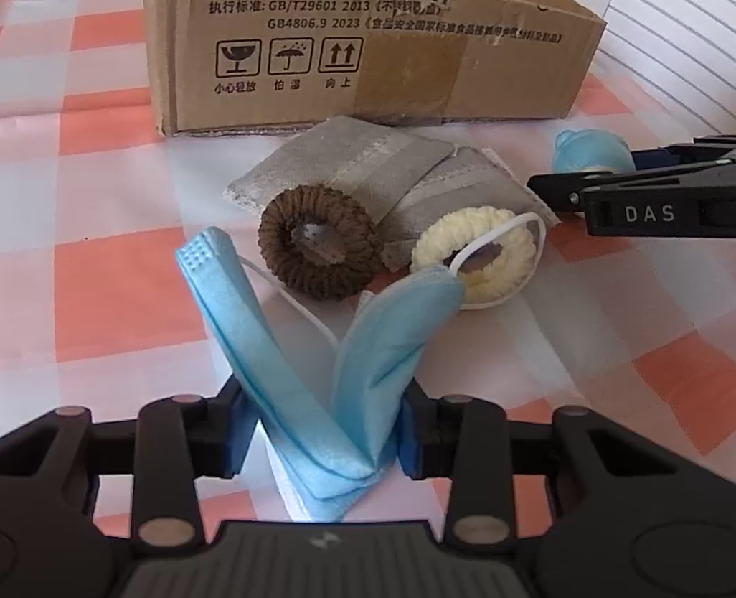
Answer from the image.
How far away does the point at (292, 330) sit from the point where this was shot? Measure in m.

Approximately 0.190 metres

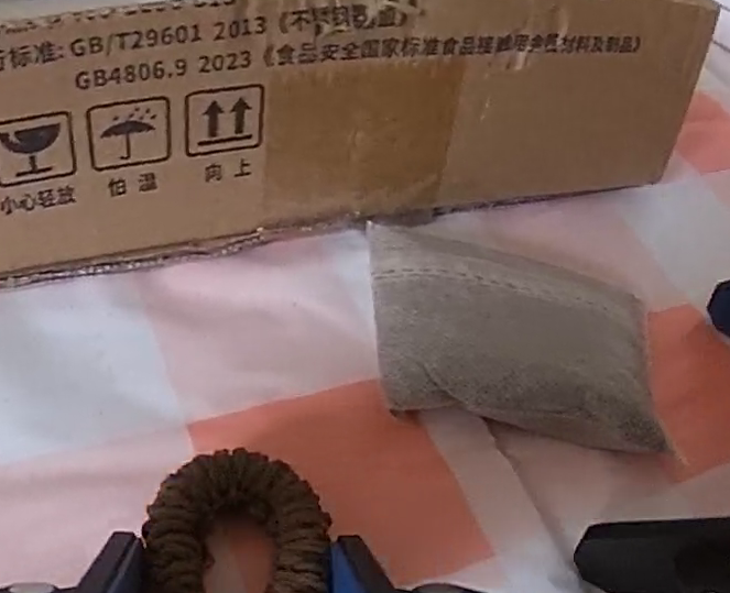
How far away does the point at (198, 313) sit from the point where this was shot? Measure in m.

Approximately 0.217 metres

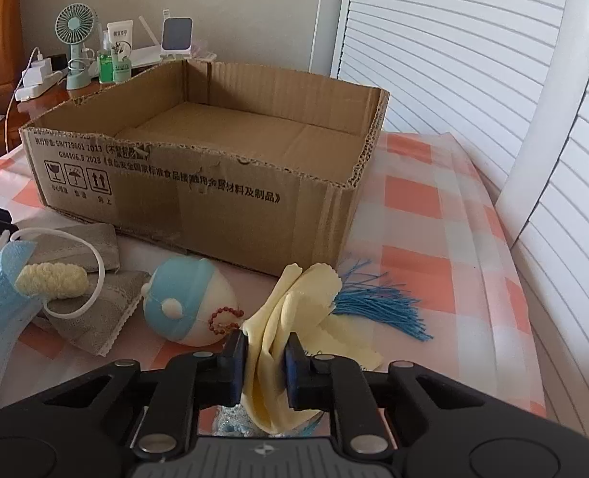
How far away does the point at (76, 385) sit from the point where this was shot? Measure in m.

Approximately 0.066 metres

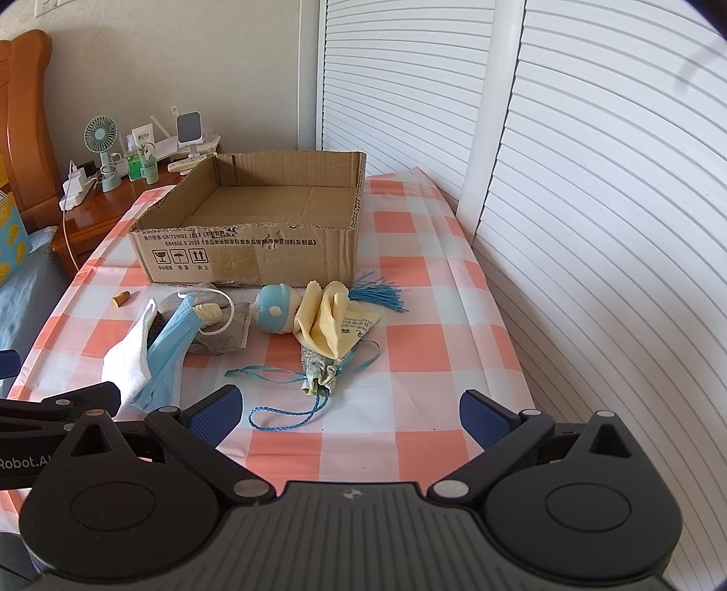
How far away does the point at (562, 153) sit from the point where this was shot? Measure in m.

Approximately 0.306 metres

